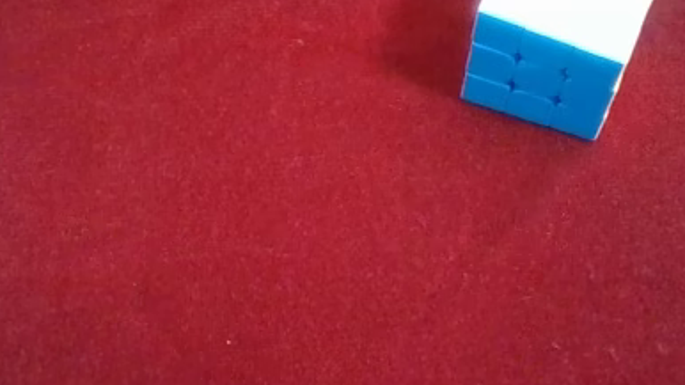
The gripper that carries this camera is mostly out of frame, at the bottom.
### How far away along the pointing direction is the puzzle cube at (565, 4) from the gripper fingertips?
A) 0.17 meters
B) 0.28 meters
B)

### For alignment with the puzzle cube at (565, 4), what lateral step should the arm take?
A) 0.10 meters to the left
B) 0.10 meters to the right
B)

